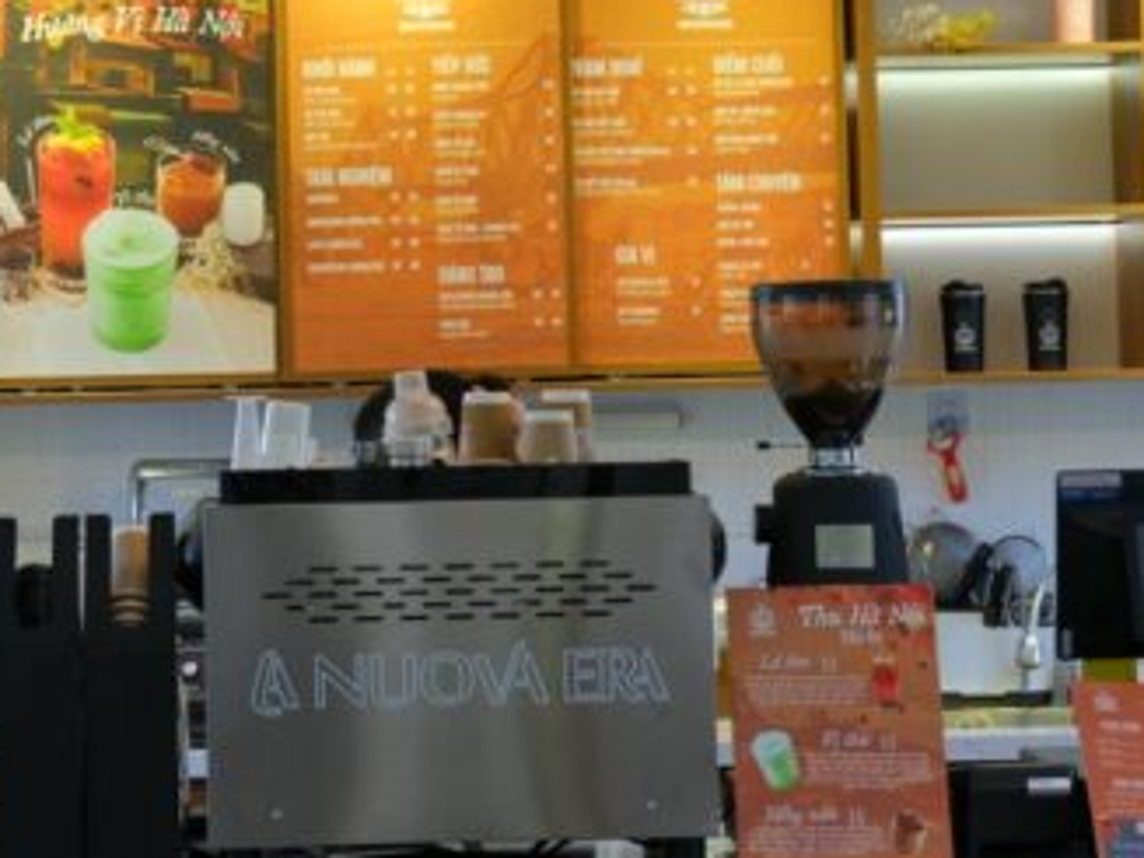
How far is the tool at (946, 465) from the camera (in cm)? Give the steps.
Opposite edges: (944, 412), (951, 505)
Physical size parallel to the image plane: about 18.0 cm
Size in the image = sqrt((951 - 944)^2 + (505 - 412)^2) = 93 px
Focal length: about 3510 px
Distance from the camera = focal length * physical size / size in the image = 3510 * 18.0 / 93 = 679.4 cm
